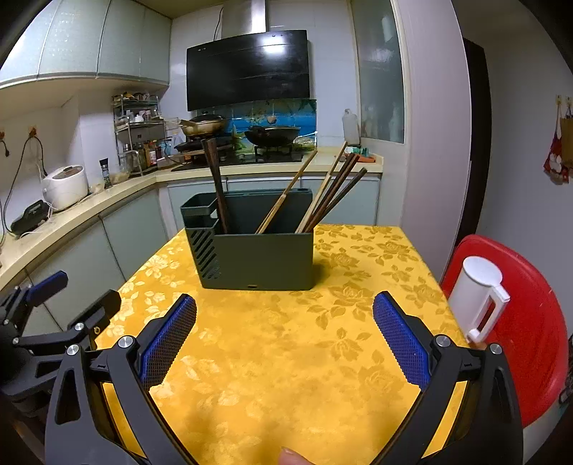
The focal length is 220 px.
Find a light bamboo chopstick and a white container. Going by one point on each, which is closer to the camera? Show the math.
Light bamboo chopstick: at (269, 217), depth ≈ 31.3 cm
White container: at (349, 120), depth ≈ 125.4 cm
Compare the depths: 31.3 < 125.4
Closer: light bamboo chopstick
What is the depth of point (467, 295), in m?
0.407
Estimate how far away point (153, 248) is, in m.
1.092
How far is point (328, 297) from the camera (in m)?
0.363
